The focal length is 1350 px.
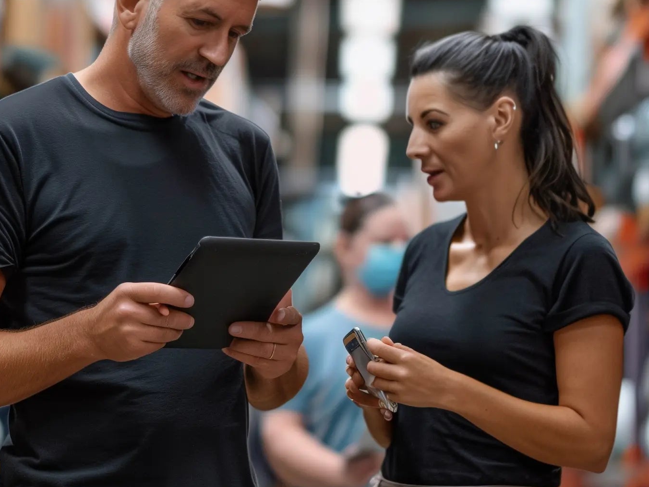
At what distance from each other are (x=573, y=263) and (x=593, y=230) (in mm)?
119

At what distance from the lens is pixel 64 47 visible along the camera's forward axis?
23.5ft

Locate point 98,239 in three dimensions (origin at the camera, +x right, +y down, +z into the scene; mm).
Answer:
(-375, -7, 2231)

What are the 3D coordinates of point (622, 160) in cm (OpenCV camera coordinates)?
(150, -42, 682)

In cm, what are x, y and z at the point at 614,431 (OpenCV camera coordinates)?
(53, 34, 246)

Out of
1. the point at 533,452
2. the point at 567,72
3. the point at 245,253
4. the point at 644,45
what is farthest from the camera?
the point at 567,72

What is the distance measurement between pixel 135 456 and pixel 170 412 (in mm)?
93

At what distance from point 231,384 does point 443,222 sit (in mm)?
756

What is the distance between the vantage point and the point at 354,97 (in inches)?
464

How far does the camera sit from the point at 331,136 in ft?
69.8

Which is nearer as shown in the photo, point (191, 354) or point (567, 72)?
point (191, 354)

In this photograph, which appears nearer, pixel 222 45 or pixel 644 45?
pixel 222 45

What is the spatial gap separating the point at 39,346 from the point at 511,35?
4.01 ft

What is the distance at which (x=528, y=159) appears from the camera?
2.72m

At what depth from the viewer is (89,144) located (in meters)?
2.29

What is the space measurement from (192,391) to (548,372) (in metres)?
0.69

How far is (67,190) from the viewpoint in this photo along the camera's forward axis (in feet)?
7.33

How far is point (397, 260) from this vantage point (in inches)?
165

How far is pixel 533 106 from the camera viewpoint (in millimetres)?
2734

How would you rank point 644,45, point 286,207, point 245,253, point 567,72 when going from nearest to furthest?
point 245,253
point 644,45
point 567,72
point 286,207

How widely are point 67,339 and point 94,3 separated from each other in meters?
6.13

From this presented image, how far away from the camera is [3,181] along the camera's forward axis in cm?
220

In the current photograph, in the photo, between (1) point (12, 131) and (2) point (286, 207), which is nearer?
(1) point (12, 131)
